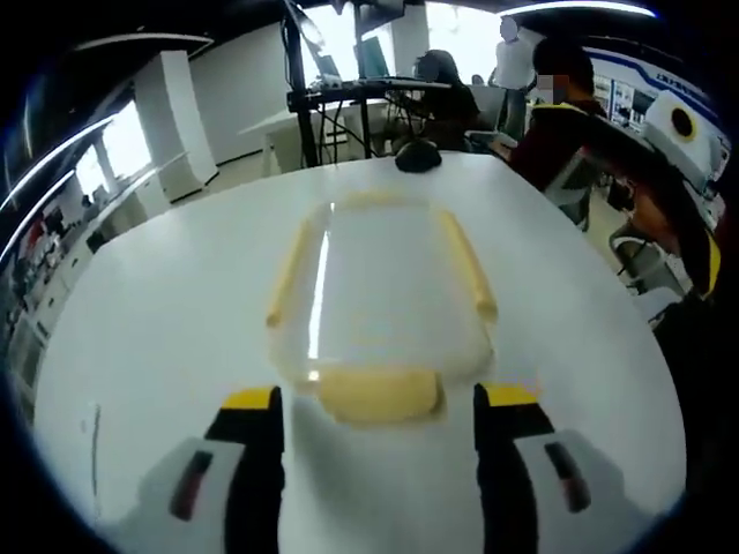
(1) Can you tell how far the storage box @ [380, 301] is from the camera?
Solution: 17.4 cm
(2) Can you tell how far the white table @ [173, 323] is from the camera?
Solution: 17.4 cm
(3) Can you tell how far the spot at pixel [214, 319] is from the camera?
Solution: 17.6 cm
